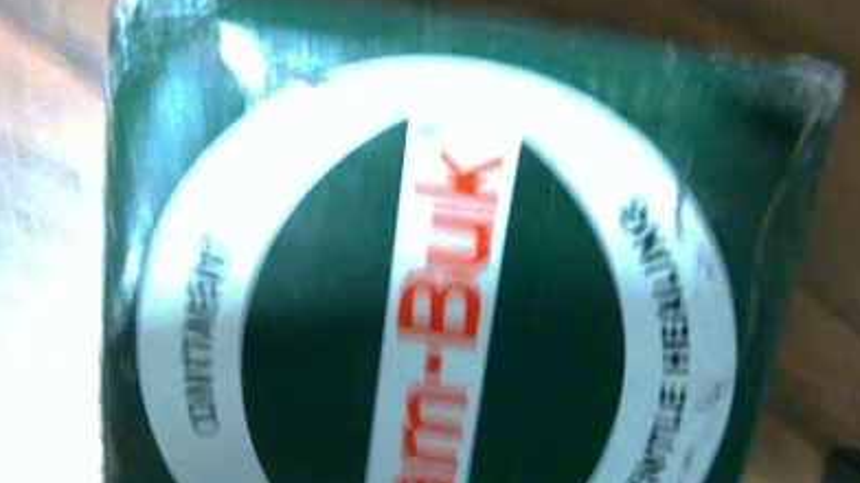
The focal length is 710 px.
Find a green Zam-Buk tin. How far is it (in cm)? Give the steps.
Position in the image: (459, 214)
Edge pixels: (106, 285), (770, 366)
Size in pixels = sqrt((770 - 106)^2 + (366 - 285)^2) = 669 px
Physical size: about 6.3 cm
Depth = focal length * physical size / size in pixels = 710 * 6.3 / 669 = 6.7 cm
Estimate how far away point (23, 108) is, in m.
0.083
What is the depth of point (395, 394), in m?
0.066
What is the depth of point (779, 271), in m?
0.066
